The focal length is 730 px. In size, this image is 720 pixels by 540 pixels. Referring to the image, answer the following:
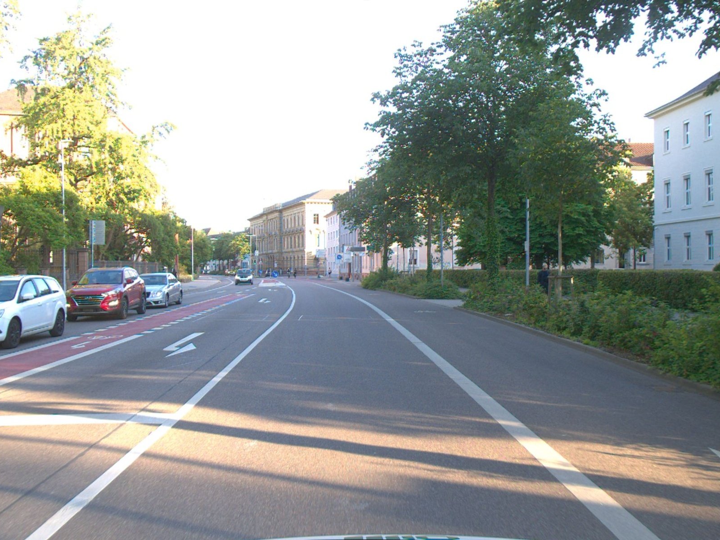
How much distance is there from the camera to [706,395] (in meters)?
9.48

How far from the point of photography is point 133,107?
189 feet

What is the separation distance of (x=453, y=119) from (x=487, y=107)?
6.87 ft

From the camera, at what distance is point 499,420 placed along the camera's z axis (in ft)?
24.9

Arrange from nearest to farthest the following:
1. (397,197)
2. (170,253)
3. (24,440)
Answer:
(24,440) → (397,197) → (170,253)

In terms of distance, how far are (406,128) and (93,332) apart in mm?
12064

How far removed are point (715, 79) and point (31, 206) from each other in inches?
1534

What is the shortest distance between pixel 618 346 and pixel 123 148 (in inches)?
1654

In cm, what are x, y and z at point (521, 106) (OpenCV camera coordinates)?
(528, -509, 2371)

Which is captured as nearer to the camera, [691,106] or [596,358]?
[596,358]

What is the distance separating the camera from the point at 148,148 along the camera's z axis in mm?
54861

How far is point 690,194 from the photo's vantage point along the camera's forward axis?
53478 mm

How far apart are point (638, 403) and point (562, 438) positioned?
2.61 meters

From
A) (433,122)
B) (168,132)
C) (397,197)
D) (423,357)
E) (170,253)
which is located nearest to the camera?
(423,357)

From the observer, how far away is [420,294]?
130ft

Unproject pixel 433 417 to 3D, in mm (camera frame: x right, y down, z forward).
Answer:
(768, 1475, 7606)

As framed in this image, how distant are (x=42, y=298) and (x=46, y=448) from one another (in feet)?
38.4

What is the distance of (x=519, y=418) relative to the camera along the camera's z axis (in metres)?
7.63

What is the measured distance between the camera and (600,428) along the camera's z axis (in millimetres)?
7341

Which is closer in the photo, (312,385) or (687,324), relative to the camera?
(312,385)

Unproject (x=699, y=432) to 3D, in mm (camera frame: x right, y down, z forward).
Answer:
(3380, 1541, 7237)

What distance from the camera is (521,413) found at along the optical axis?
26.2 ft

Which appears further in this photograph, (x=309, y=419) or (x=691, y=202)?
(x=691, y=202)
